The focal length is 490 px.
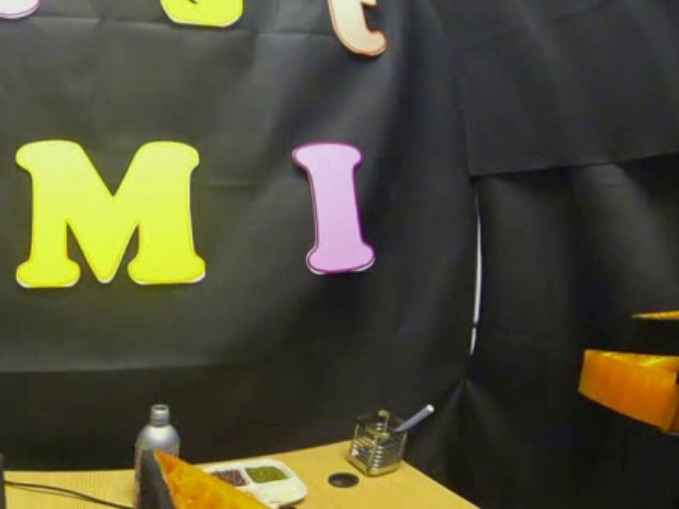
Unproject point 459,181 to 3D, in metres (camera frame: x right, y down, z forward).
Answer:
(0.331, -0.202, 1.240)

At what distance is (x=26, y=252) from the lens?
66.3 centimetres

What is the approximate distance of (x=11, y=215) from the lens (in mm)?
648

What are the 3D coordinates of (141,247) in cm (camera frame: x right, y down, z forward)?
(-34.3, -1.4, 79.0)

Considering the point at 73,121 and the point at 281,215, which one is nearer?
the point at 73,121

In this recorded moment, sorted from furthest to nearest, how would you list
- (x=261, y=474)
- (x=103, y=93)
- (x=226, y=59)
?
1. (x=226, y=59)
2. (x=103, y=93)
3. (x=261, y=474)

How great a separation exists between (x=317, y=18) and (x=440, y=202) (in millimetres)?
555

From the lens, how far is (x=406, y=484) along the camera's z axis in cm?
68.6

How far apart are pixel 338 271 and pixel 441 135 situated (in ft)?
1.660

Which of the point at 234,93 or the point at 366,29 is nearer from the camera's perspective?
the point at 234,93

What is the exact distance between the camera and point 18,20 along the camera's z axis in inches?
25.61

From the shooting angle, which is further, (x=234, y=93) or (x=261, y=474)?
(x=234, y=93)

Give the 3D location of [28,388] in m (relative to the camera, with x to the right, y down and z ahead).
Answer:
(-0.496, 0.268, 0.657)

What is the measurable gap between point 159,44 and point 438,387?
3.514ft

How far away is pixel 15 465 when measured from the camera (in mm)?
637

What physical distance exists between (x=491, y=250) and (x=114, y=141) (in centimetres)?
90.9

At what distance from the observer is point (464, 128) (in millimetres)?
1270

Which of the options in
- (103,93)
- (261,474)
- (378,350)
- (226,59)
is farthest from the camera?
(378,350)

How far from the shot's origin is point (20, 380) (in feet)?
2.131

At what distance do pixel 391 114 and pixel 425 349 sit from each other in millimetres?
601

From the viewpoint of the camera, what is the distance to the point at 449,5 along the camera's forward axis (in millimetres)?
1238

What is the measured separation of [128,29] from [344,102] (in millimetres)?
492

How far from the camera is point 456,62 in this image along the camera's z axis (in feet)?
4.167
